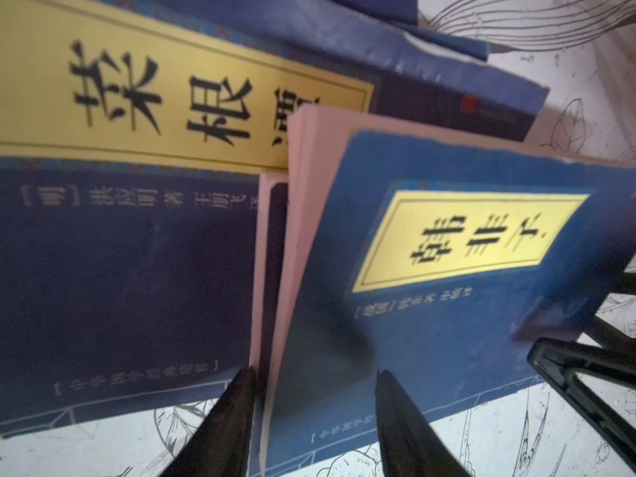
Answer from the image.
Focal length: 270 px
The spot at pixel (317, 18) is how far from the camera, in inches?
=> 2.7 in
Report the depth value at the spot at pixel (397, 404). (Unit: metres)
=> 0.075 m
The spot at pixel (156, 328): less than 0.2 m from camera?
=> Yes
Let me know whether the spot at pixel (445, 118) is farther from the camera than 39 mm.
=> Yes
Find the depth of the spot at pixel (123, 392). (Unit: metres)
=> 0.093 m
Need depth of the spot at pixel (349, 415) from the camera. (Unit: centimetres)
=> 10.8 cm
